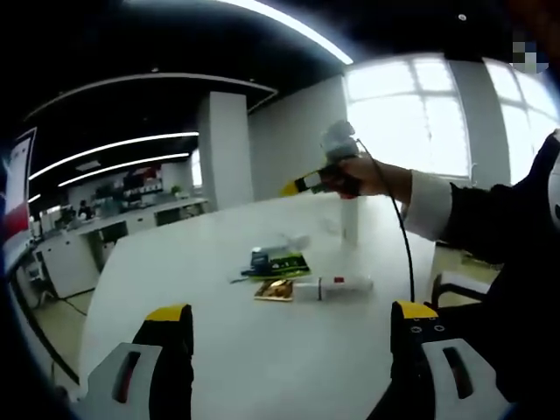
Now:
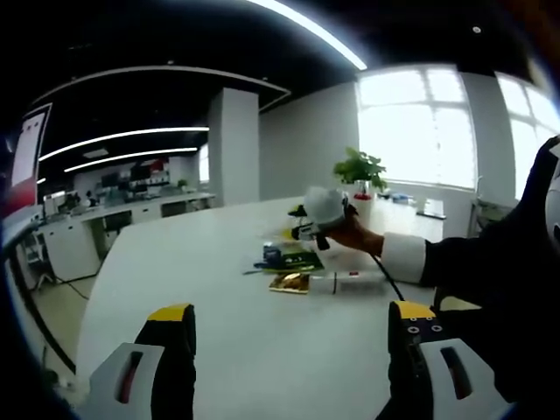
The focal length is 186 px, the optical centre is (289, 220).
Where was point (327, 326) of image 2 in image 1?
[311, 335]
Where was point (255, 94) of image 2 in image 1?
[243, 95]
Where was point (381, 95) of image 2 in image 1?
[369, 88]
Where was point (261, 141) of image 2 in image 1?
[251, 142]
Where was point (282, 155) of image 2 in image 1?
[273, 154]
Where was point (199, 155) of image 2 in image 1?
[190, 160]
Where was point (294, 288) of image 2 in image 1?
[279, 296]
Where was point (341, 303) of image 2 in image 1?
[328, 309]
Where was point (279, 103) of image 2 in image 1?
[267, 103]
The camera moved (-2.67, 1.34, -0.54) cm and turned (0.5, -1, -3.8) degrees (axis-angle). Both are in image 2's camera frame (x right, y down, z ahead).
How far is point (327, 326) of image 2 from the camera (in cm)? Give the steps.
Same point in image 1: (311, 335)
Lens distortion: too large to triangulate
Depth ≈ 20.4 cm
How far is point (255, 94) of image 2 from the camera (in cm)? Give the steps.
Same point in image 1: (243, 95)
Lens distortion: too large to triangulate
Depth ≈ 277.4 cm
